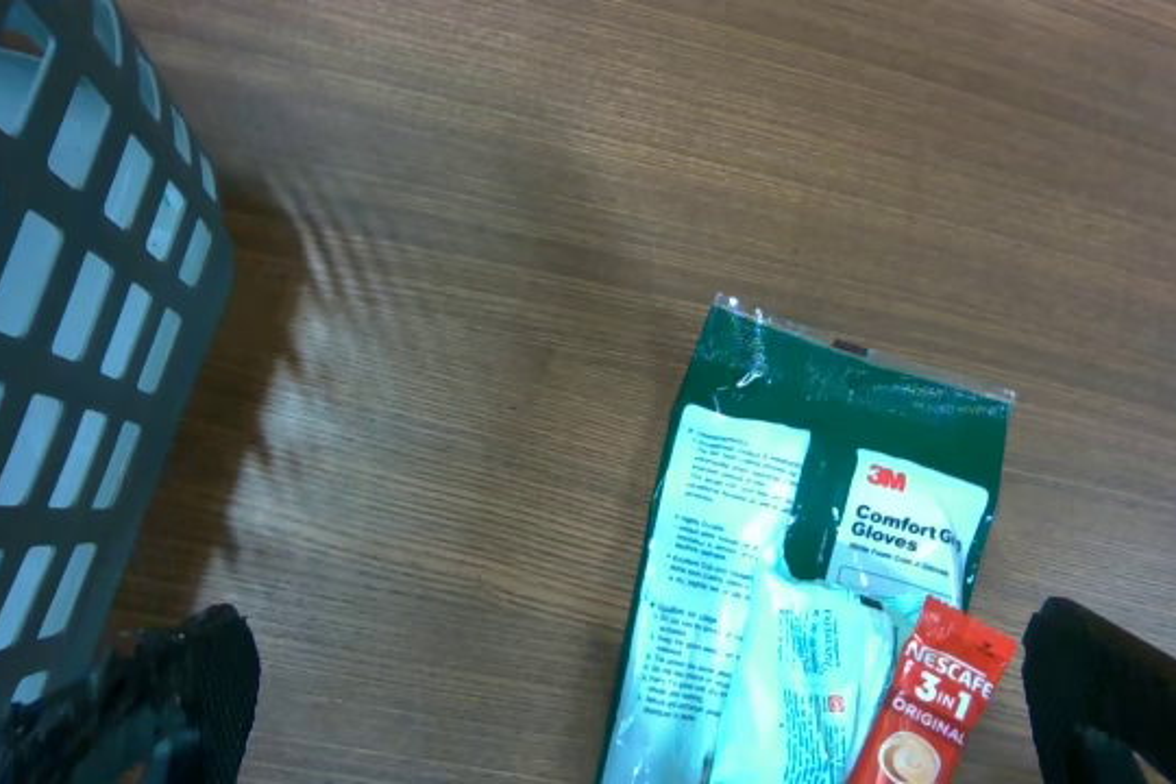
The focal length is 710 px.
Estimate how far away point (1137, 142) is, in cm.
35.9
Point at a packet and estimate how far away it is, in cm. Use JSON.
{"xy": [957, 654], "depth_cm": 23.2}
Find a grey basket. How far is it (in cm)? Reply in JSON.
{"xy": [96, 258], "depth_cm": 17.6}
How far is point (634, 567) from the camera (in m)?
0.28
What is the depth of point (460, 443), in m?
0.28
